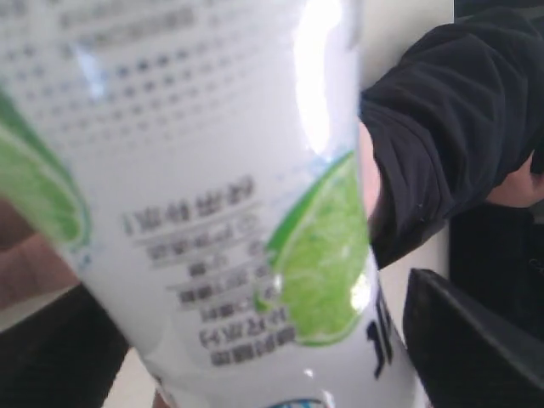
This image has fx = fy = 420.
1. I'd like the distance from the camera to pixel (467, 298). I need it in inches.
~3.8 inches
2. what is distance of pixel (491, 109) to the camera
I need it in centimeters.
~29.6 centimeters
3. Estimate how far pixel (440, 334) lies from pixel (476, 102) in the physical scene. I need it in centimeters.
~24.1 centimeters
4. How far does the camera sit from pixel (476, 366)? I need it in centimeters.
~8.4 centimeters
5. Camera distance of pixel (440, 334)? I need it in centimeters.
~9.9 centimeters
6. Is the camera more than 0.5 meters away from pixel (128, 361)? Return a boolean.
false
